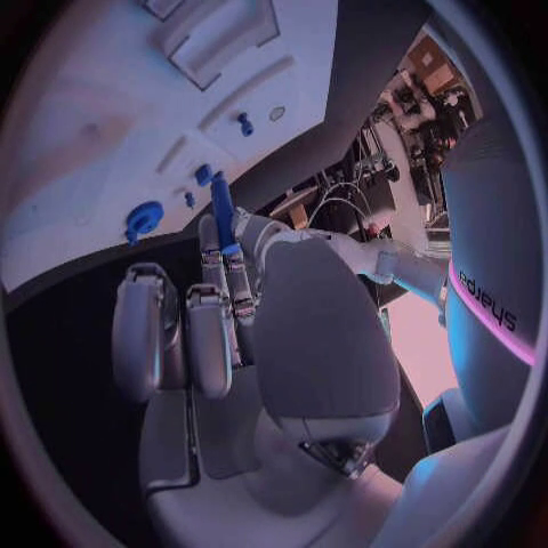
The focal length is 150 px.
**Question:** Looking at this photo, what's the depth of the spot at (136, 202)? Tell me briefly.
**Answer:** Close to 15.6 centimetres.

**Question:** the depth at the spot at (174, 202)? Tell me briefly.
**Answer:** The camera is 22.7 centimetres from the spot at (174, 202).

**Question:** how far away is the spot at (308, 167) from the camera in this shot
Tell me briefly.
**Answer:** 45.9 centimetres from the camera.

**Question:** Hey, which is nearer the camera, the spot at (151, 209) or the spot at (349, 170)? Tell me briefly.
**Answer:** The spot at (151, 209) is closer to the camera.

